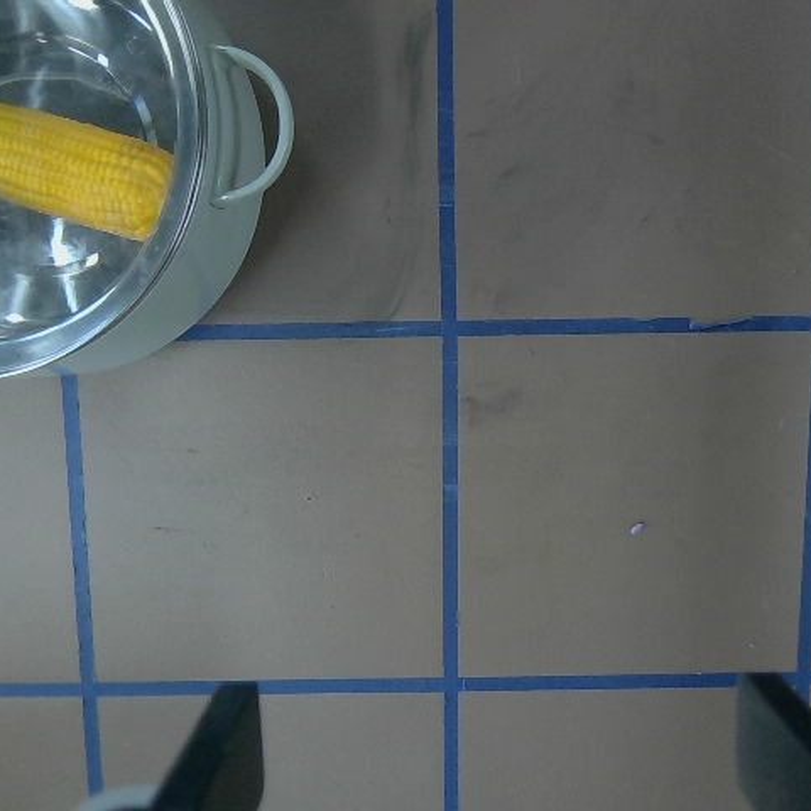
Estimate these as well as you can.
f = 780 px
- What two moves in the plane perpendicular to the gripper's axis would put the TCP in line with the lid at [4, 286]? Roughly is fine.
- Move 26 cm left and 10 cm up.
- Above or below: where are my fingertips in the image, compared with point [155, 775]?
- In the image, the fingertips are above point [155, 775].
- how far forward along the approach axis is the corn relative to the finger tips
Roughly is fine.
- 25 cm from the fingertips.
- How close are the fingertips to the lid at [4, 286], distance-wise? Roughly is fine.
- That's about 41 cm.
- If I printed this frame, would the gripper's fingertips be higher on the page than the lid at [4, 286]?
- No.
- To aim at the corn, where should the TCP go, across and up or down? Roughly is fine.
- Approximately 19 cm left and 15 cm up.
